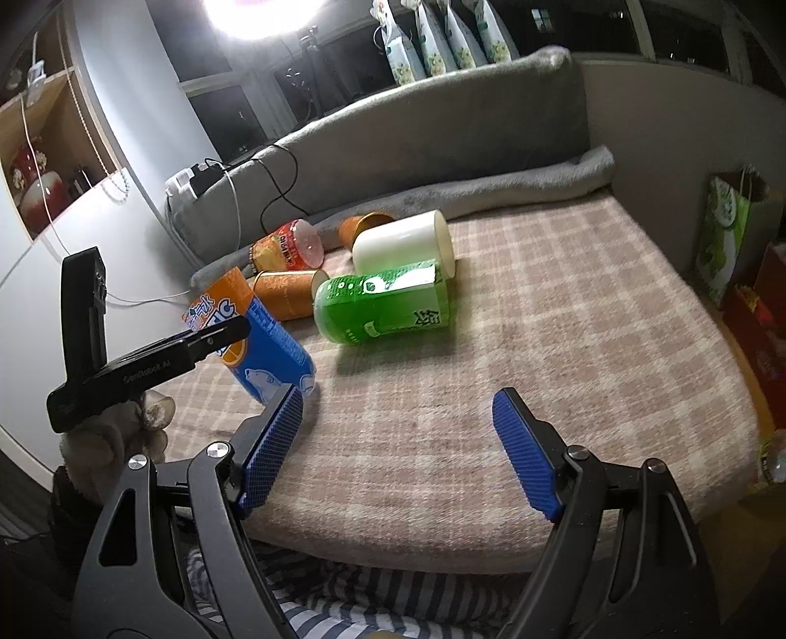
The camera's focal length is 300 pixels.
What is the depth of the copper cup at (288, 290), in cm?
35.6
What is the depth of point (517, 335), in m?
0.233
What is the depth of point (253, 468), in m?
0.066
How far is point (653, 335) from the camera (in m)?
0.172
